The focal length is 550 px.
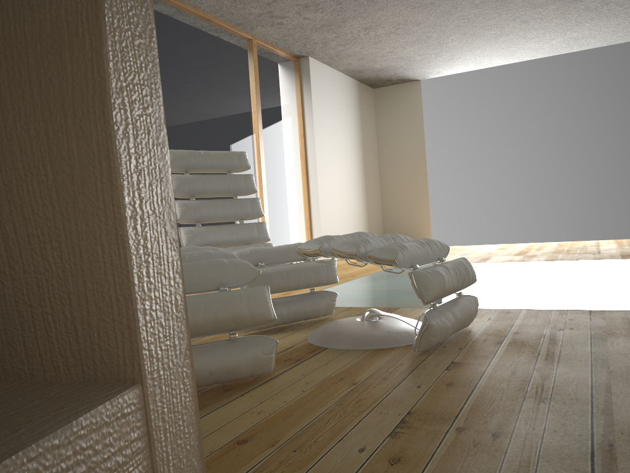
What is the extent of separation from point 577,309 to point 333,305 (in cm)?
116

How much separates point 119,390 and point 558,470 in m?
1.05

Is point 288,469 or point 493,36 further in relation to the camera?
point 493,36

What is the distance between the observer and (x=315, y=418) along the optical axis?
4.57ft

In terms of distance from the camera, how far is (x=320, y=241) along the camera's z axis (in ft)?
7.18

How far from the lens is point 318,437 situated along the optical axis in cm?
127

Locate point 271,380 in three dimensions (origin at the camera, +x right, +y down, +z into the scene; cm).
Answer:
(-14, 52, 176)

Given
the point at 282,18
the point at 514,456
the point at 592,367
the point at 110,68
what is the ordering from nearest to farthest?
the point at 110,68
the point at 514,456
the point at 592,367
the point at 282,18

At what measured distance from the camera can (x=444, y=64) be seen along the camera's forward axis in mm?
7225

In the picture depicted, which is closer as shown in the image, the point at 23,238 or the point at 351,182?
the point at 23,238

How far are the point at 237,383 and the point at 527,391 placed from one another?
2.86ft

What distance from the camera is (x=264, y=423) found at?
138 centimetres

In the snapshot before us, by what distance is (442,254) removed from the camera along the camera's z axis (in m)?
2.35

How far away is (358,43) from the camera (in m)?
6.11

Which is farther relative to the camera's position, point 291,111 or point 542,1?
point 291,111

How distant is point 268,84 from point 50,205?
584 centimetres

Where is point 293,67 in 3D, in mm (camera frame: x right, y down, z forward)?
(-250, -1796, 6421)

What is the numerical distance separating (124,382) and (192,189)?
2.90m

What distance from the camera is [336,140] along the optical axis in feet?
22.9

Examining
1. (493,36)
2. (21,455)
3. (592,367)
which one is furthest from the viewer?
(493,36)

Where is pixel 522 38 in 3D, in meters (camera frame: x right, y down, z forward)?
(2.41, -2.11, 6.34)

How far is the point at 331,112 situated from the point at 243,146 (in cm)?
189

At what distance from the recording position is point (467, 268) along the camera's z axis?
7.36 ft
